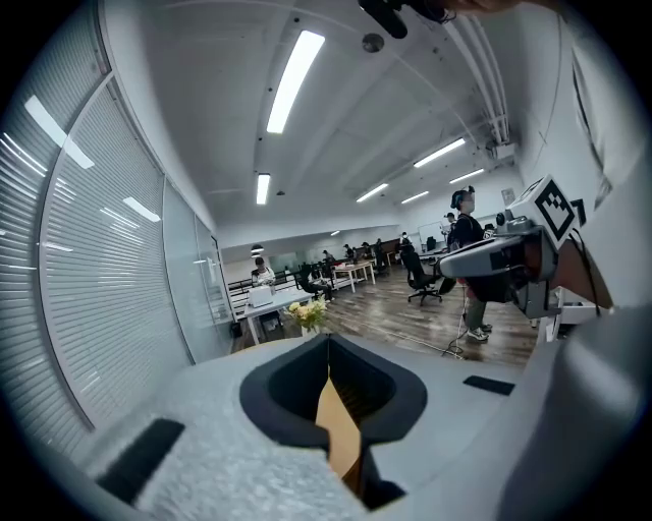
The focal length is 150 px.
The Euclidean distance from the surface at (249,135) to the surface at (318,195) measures 3.26 m.
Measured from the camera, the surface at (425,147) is 3.16 m away.
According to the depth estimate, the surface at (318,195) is 5.18 m from the camera.
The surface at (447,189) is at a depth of 4.85 m.
